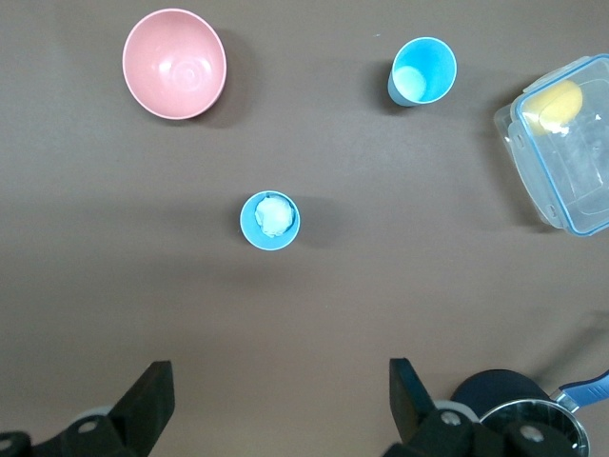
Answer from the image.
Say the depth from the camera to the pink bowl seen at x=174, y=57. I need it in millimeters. about 499 millimeters
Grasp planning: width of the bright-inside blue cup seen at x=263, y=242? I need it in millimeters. about 83 millimeters
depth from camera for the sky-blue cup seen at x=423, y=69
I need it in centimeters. about 50.1 centimeters
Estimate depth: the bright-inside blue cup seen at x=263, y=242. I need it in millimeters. about 520 millimeters
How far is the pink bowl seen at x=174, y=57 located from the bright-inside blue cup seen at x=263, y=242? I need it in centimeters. about 28.0 centimeters
